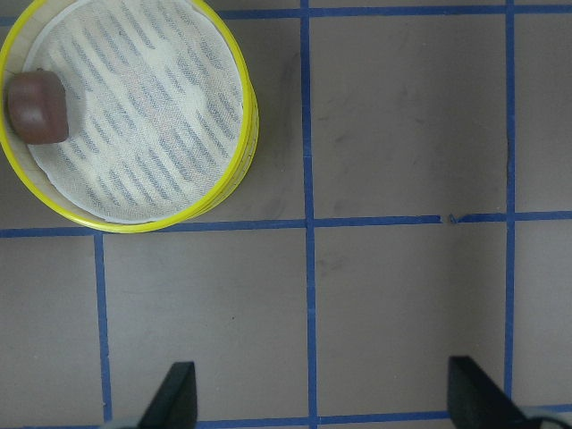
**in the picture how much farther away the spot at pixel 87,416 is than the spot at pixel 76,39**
113 mm

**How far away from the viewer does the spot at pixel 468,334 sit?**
494 mm

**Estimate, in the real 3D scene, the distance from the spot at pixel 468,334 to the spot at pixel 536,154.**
228 mm

